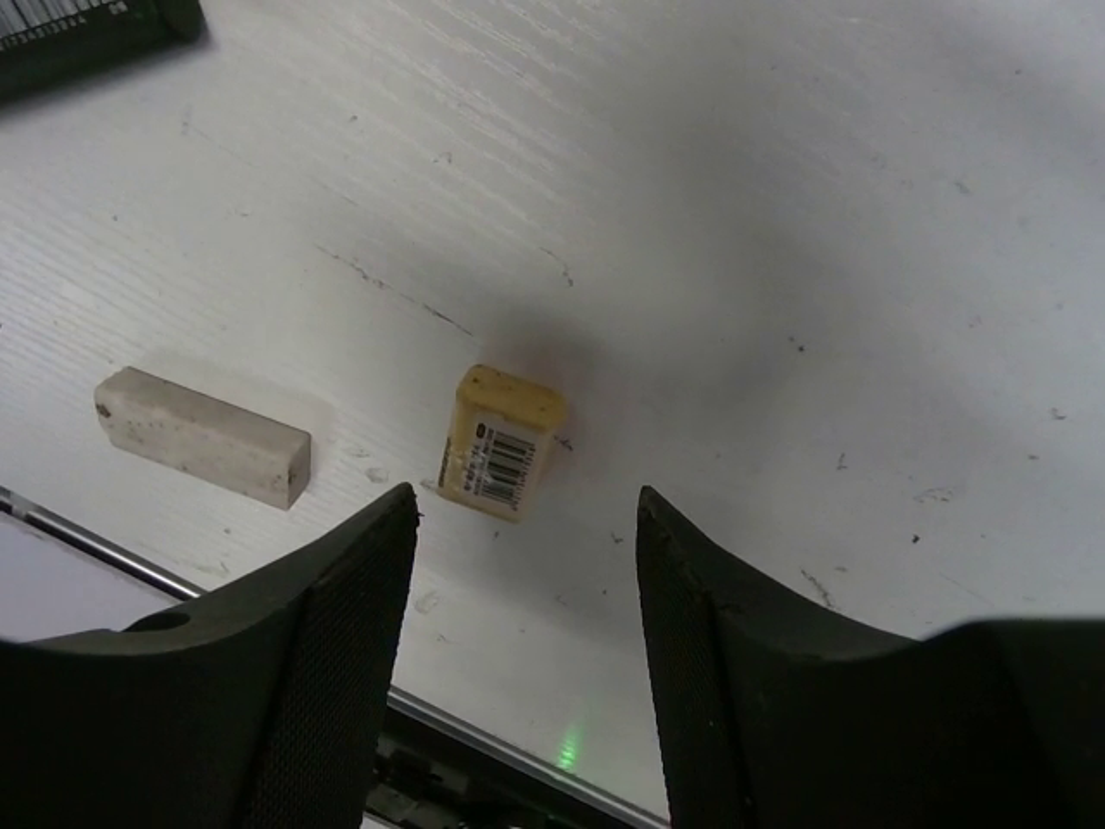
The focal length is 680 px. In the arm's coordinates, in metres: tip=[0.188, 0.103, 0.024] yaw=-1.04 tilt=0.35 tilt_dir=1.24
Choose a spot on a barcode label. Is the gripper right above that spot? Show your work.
Barcode label: pixel (501, 461)
Where the gripper would land: (529, 487)
Error right in the image ≈ -0.007 m
Error up in the image ≈ 0.006 m
Image right, in the arm's axes = (cos(yaw), sin(yaw)) = (cos(-1.04), sin(-1.04)) = (0.506, -0.862)
Image up, in the arm's axes = (-sin(yaw), cos(yaw)) = (0.862, 0.506)
Move = error right · image right + error up · image up = -0.007 · (0.506, -0.862) + 0.006 · (0.862, 0.506) = (0.002, 0.009) m
Goal = tip + move = (0.188, 0.103) + (0.002, 0.009) = (0.190, 0.112) m
Length of the move = √(0.002² + 0.009²) = 0.009 m
Lined up (within 0.02 m)? 0.009 < 0.02, so yes
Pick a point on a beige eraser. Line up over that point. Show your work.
Beige eraser: pixel (156, 418)
Where the gripper would land: (529, 487)
Error right in the image ≈ -0.099 m
Error up in the image ≈ 0.000 m
Image right, in the arm's axes = (cos(yaw), sin(yaw)) = (cos(-1.04), sin(-1.04)) = (0.506, -0.862)
Image up, in the arm's axes = (-sin(yaw), cos(yaw)) = (0.862, 0.506)
Move = error right · image right + error up · image up = -0.099 · (0.506, -0.862) + 0.000 · (0.862, 0.506) = (-0.050, 0.085) m
Goal = tip + move = (0.188, 0.103) + (-0.050, 0.085) = (0.138, 0.188) m
Length of the move = √((-0.050)² + 0.085²) = 0.099 m
Already lined up (within 0.02 m)? 0.099 ≥ 0.02, so no
